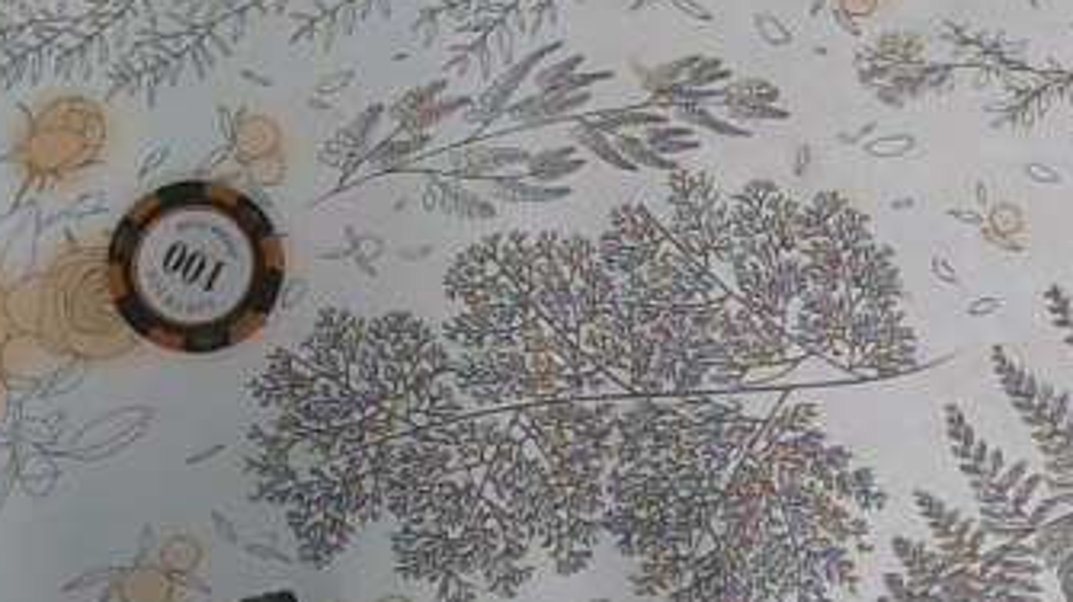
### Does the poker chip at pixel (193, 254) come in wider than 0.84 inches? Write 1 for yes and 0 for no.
1

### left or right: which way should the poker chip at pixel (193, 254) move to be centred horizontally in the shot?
right

